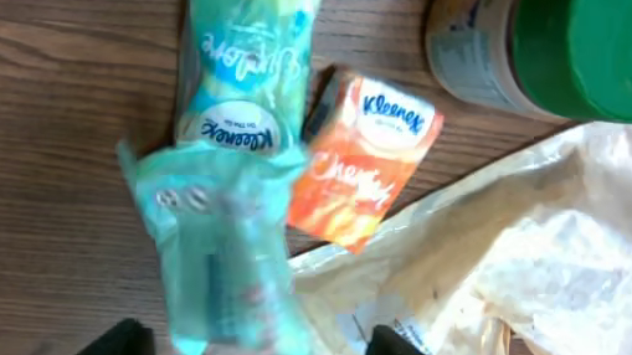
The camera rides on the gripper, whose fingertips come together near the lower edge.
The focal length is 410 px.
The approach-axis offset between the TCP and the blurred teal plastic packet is 5.8cm.
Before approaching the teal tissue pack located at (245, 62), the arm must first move 0.4cm left and 5.2cm up.
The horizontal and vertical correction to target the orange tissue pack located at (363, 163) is 4.6cm right and 1.1cm up.
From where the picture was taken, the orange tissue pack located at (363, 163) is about 17.3cm away.
